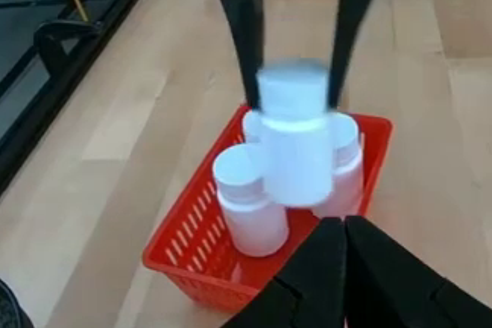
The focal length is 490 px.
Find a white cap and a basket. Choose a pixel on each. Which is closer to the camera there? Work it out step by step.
White cap: pixel (295, 79), depth ≈ 24.1 cm
Basket: pixel (190, 234), depth ≈ 31.0 cm
Depths: 24.1 < 31.0
Closer: white cap
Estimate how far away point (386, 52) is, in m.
0.511
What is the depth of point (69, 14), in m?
2.727
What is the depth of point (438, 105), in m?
0.437
